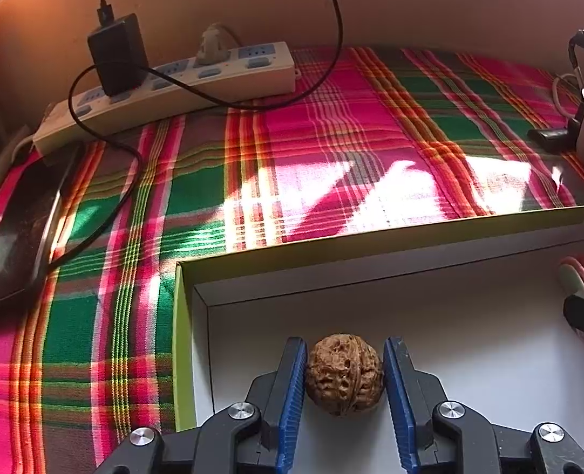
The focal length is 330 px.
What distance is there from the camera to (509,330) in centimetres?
12.3

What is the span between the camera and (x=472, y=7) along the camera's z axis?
0.975 ft

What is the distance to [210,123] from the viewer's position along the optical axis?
0.798 ft

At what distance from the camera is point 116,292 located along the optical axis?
15.4cm

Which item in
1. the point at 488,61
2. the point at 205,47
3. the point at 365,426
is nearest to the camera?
the point at 365,426

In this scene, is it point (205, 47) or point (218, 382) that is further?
point (205, 47)

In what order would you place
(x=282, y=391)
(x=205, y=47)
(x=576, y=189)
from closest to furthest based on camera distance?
(x=282, y=391), (x=576, y=189), (x=205, y=47)

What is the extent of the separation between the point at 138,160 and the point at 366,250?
18.6 cm

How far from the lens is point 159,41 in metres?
0.311

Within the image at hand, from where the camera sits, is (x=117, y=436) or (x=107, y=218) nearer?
(x=117, y=436)

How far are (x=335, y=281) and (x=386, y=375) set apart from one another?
1.94 inches

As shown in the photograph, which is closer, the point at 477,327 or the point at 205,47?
the point at 477,327

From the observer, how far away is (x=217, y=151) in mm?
217

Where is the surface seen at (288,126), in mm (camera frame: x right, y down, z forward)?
(-4, -79, 230)

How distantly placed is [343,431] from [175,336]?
69 mm

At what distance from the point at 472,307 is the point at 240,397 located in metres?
0.108

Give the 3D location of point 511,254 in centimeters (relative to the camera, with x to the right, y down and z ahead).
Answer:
(11.4, 0.8, 14.6)

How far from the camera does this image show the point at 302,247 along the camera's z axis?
0.121 m

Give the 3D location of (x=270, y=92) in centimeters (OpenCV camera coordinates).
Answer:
(-2.1, -12.0, 25.8)

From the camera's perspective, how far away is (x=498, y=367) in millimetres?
114

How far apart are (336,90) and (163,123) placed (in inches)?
5.83

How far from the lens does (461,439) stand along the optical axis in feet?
0.190

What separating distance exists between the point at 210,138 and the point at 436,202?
159mm
